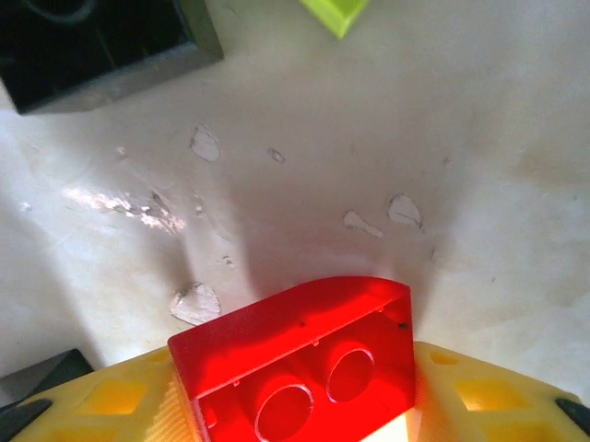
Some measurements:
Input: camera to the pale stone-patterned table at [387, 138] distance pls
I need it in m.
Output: Roughly 0.078 m from the viewpoint.
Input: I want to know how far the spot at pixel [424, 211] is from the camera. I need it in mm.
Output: Close to 83 mm.
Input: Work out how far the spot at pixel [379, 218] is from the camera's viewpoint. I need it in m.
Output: Maybe 0.084 m.
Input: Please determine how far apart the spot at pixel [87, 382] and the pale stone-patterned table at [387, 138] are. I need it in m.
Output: That's roughly 0.079 m.
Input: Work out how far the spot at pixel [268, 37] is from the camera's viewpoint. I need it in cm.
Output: It's about 7.3 cm away.
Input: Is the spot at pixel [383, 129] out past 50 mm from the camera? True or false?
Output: True.
